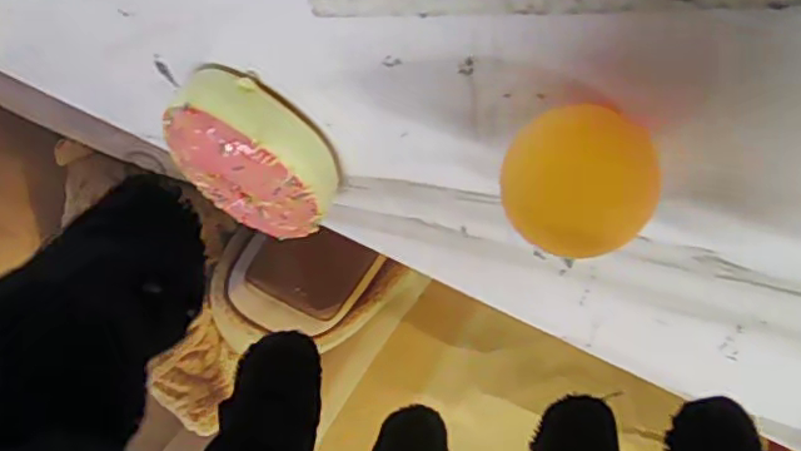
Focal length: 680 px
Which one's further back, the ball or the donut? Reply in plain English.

The donut, I'd say.

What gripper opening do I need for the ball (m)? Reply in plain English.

Just about 0.038 m.

